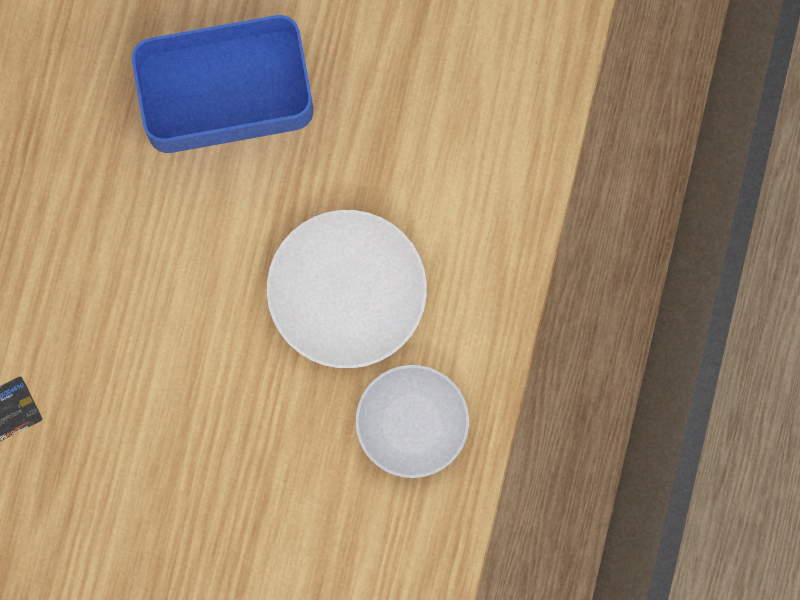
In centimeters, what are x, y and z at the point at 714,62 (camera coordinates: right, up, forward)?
(43.5, 32.9, 428.8)

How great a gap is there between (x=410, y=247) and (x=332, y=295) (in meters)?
0.101

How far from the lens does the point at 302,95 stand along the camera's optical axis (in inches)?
132.55

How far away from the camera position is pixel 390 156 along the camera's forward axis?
336.0 cm

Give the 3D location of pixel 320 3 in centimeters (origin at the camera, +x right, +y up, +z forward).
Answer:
(-8.7, 32.4, 338.4)

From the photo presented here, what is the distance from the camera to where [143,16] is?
3.383 m

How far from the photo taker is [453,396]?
3301 millimetres

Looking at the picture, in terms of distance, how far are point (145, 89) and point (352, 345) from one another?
36.1cm

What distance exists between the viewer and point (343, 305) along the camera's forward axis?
10.937ft

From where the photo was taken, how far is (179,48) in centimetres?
337.0

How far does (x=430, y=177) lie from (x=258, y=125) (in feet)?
0.653

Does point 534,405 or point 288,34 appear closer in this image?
point 288,34

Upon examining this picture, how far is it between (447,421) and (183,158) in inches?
15.95

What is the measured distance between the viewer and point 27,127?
11.045ft

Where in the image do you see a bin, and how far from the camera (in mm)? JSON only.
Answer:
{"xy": [222, 84], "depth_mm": 3369}

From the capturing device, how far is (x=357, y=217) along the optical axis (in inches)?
130.78
